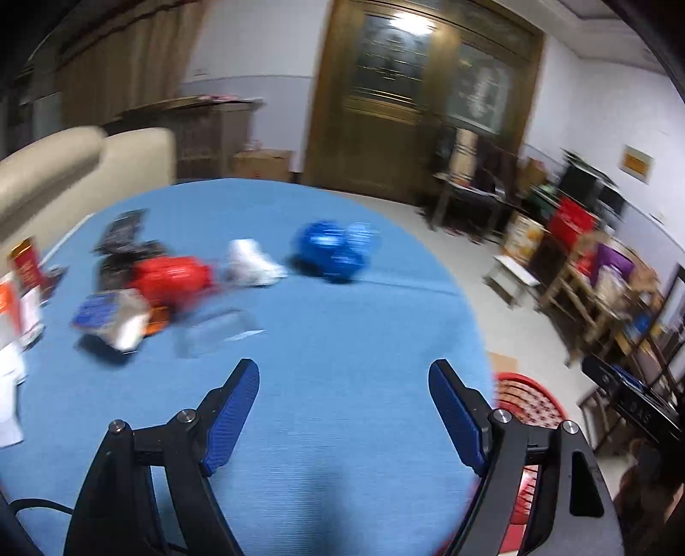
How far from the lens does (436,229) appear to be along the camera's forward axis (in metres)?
2.238

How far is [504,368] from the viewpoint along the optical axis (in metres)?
0.508

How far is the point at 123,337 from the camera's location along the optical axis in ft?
0.639

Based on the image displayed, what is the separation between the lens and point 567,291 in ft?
4.165

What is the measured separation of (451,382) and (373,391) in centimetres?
16.2

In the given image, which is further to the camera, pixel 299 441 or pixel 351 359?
pixel 351 359

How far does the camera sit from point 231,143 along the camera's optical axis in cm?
180.0

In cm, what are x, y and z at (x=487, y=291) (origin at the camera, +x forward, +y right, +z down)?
(160.6, 100.0, -2.1)

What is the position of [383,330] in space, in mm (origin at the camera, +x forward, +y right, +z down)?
(306, 49, 43)

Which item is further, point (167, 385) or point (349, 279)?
point (349, 279)

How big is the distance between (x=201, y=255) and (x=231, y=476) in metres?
0.316

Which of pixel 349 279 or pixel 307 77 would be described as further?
pixel 307 77

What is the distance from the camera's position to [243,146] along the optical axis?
204.9 cm

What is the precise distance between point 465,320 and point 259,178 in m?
2.137

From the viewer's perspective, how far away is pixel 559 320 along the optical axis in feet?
4.893

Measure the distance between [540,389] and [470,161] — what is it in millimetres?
2475

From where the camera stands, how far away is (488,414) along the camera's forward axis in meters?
0.071

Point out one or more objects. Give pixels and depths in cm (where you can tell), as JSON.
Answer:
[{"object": "red crumpled wrapper", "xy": [171, 280], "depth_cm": 22.8}, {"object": "round table", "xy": [343, 342], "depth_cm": 28.4}, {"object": "white crumpled wad", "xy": [253, 263], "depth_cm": 30.9}, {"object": "shiny blue crumpled foil bag", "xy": [332, 250], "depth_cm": 34.3}, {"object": "blue-and-white crumpled packet", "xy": [109, 319]}]
